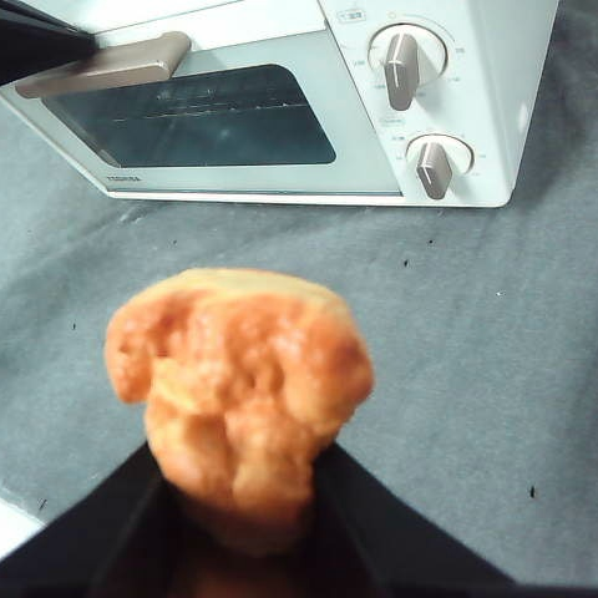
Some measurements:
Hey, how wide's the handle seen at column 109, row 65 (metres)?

0.023 metres

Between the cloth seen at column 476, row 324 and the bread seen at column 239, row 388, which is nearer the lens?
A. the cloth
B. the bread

B

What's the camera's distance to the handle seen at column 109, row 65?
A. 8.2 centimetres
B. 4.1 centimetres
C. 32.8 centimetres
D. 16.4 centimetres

C

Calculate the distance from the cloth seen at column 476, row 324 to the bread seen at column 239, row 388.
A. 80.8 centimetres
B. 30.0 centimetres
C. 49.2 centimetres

B

